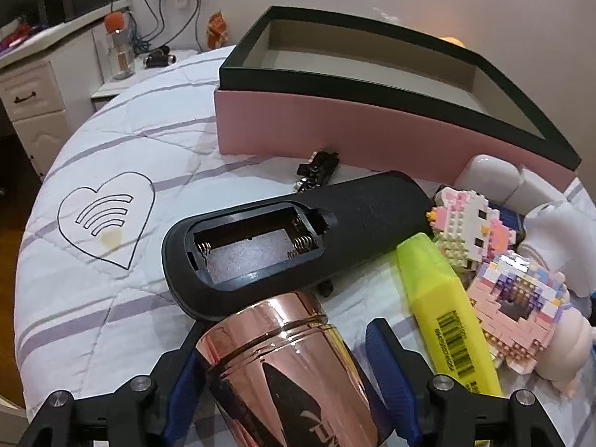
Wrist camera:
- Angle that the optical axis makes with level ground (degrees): 50
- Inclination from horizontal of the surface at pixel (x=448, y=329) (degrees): 40
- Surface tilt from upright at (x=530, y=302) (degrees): 35
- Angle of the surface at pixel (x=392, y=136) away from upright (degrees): 2
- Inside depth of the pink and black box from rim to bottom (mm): 53
